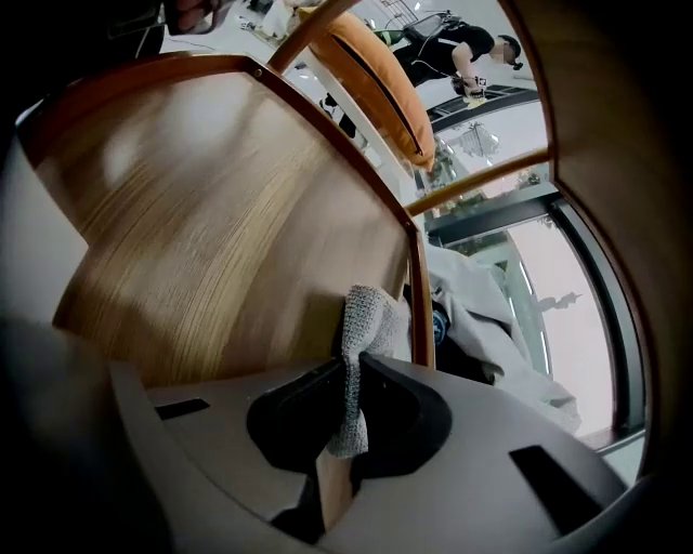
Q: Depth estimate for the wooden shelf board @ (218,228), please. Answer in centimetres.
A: 5.9 cm.
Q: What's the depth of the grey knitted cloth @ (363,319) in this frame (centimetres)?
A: 10.5 cm.
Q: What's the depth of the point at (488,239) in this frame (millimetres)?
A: 644 mm.
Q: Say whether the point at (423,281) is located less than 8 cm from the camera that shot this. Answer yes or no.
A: No.
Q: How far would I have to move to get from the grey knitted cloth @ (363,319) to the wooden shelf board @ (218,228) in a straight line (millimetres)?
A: 95 mm.
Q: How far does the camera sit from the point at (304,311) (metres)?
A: 0.089 m.
